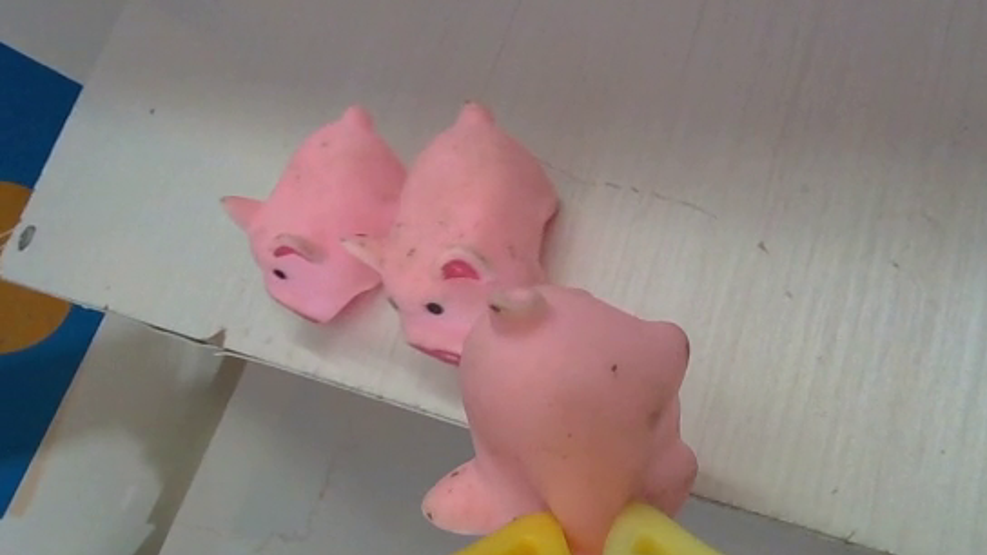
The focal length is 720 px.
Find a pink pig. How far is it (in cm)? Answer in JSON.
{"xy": [340, 184], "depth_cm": 15.7}
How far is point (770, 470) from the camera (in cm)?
10.9
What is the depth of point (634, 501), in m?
0.093
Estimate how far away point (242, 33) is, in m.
0.263
